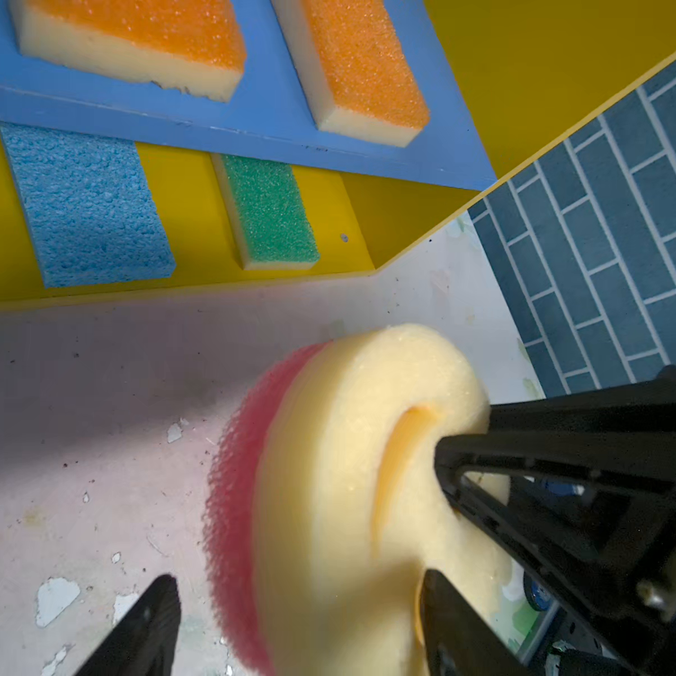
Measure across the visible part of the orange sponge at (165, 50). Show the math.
True size ~ 7.2 cm
Edges: (21, 50), (245, 50)
Size in the image = 245 - 21 = 224 px
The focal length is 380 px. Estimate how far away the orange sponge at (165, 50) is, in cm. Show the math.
Distance = focal length * true size / size in the image = 380 * 7.2 / 224 = 12.2 cm
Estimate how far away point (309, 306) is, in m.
0.352
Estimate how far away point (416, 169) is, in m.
0.237
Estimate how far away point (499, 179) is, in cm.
30.2
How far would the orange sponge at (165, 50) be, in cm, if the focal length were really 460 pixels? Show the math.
Distance = focal length * true size / size in the image = 460 * 7.2 / 224 = 14.8 cm
